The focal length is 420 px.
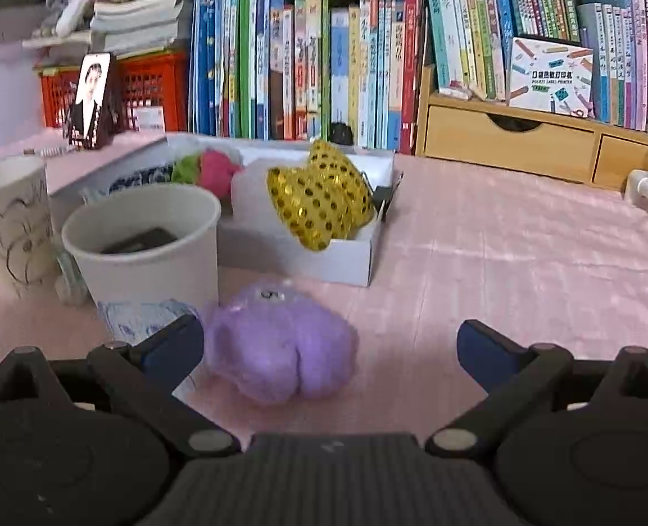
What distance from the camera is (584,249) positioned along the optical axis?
32.6 cm

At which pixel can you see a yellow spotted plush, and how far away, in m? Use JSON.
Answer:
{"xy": [320, 201], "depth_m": 0.282}

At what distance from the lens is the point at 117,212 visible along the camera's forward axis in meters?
0.196

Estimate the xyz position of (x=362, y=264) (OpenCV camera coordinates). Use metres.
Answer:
(0.025, 0.001, 0.277)

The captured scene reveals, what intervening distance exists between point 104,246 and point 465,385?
0.200 meters

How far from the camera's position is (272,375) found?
0.558 ft

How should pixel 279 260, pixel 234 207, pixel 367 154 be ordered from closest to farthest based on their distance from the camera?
pixel 279 260, pixel 234 207, pixel 367 154

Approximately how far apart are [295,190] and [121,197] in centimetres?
11.8

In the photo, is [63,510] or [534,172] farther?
[534,172]

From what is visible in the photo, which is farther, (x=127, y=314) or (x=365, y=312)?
(x=365, y=312)

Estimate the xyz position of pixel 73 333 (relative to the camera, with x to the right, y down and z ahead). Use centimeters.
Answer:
(-15.8, 4.8, 23.0)

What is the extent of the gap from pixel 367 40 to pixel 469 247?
1.206 ft

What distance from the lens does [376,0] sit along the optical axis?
496mm

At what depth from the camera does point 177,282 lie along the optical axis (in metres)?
0.165

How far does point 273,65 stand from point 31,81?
528 millimetres

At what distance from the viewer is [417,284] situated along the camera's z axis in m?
0.290

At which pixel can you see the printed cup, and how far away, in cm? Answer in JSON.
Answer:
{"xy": [13, 227], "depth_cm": 22.7}

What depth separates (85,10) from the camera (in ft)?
1.787

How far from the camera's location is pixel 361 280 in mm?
284
